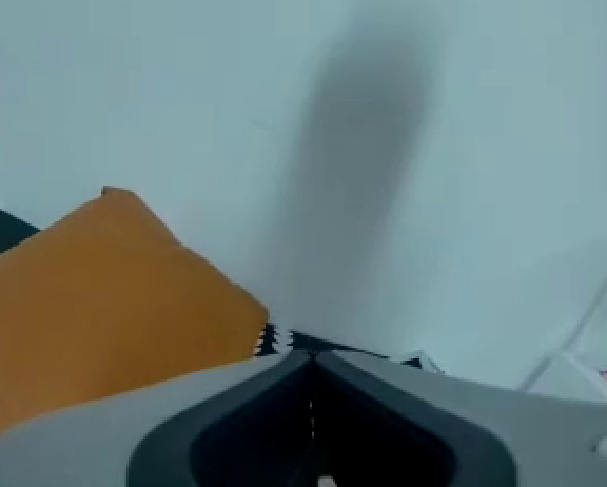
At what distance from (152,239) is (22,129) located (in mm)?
346

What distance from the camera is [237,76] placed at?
49.7 cm

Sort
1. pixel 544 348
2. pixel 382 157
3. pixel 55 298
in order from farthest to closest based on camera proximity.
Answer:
1. pixel 544 348
2. pixel 382 157
3. pixel 55 298

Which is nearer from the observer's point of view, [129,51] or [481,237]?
[129,51]

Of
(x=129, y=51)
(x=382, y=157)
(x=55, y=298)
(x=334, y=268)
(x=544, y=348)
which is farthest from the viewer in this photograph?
(x=544, y=348)

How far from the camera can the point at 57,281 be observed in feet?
1.076

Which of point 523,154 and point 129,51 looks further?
point 523,154

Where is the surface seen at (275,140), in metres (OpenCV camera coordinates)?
(-0.052, -0.186, 0.553)

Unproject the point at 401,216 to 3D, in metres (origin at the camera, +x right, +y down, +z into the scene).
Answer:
(0.209, -0.056, 0.658)

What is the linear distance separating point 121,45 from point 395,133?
53.1 cm

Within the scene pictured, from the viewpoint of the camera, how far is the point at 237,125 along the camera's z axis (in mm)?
532

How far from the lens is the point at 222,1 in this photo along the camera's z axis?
0.437 meters

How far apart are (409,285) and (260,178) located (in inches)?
16.99

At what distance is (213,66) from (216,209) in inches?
10.28

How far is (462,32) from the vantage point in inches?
20.20

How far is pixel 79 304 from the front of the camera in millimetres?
330

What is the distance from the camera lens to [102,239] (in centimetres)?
42.4

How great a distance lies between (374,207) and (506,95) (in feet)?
1.301

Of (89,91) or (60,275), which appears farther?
(89,91)

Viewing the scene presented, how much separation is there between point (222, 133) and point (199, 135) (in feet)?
0.137

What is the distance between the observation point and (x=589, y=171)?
0.705m

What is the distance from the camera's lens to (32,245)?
0.337m

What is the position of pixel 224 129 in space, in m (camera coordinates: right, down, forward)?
(-0.141, -0.200, 0.531)
